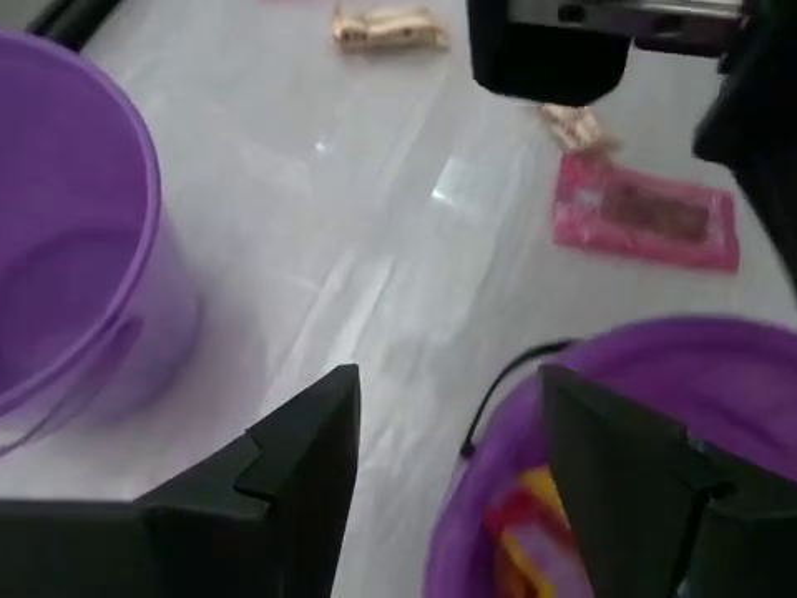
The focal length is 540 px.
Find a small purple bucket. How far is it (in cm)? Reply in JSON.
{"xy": [0, 249], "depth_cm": 26.1}
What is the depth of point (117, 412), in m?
0.25
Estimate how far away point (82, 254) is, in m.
0.28
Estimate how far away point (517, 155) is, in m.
0.33
